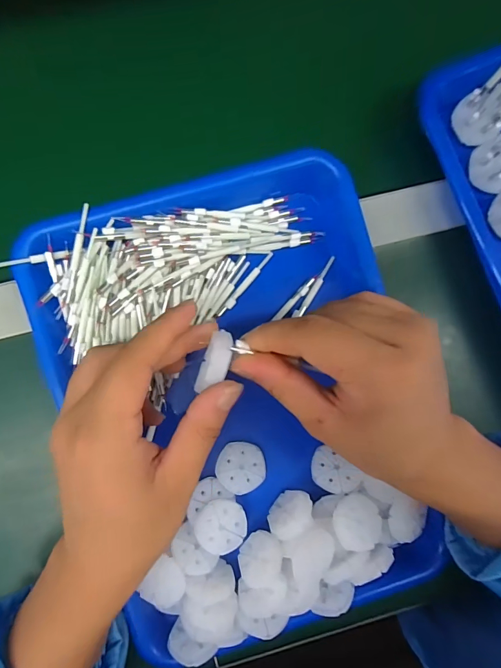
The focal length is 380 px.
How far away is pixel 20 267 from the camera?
0.253m

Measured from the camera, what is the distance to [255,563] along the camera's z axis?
0.248 meters

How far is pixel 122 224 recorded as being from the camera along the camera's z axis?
0.273 m

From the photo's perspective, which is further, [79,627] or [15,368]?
[15,368]

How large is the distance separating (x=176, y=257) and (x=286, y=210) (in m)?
0.097

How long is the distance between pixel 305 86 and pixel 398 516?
52.6 cm

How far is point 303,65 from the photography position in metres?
0.535

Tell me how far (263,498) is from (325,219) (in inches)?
8.75

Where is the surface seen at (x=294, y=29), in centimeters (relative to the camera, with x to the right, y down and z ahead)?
(4.7, -36.2, 52.1)

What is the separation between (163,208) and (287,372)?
0.161 metres

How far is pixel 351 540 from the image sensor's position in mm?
253

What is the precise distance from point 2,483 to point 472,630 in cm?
38.0

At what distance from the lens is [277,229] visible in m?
0.307

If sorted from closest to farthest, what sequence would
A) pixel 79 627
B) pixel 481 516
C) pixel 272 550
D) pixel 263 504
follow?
pixel 79 627, pixel 481 516, pixel 272 550, pixel 263 504

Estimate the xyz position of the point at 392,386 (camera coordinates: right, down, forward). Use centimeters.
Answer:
(6.4, 2.6, 17.9)

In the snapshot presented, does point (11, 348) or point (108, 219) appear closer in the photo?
point (108, 219)

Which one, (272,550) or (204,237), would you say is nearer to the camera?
(272,550)

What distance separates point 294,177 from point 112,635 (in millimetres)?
352

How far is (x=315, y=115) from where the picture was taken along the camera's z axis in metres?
0.553

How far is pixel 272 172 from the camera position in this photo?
0.977 feet

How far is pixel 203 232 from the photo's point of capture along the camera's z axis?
0.285 meters

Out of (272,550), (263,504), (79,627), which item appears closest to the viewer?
(79,627)

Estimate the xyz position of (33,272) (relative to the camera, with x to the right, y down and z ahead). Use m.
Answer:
(-0.152, -0.041, 0.258)
